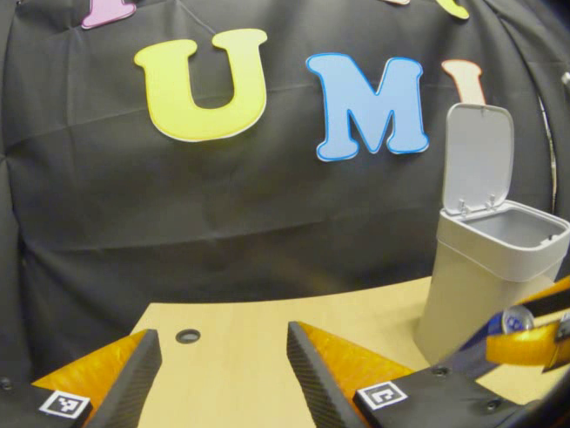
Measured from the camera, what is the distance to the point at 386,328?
2.206 ft

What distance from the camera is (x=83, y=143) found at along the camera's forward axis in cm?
68.3

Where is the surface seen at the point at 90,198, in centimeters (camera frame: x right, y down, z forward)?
(-61.6, -5.5, 73.5)

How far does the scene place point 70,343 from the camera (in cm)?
83.5

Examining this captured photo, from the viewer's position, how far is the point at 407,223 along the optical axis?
917mm

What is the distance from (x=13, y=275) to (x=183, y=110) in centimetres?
89.2

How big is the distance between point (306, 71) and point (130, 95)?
22.00 inches

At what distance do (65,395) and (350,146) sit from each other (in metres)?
0.888

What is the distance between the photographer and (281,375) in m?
0.534

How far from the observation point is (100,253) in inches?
30.97

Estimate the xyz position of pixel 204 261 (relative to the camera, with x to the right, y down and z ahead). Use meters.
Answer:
(-0.250, 0.172, 0.849)

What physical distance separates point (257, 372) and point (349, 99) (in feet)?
2.930

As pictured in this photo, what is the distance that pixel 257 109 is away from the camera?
760mm

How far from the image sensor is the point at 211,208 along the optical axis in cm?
81.7

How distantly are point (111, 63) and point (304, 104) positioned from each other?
0.639m

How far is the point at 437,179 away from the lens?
2.951 feet

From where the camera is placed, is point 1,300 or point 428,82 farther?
point 428,82

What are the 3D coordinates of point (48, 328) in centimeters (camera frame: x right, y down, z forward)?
(-92.7, 56.7, 74.5)

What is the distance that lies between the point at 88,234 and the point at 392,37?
1354mm
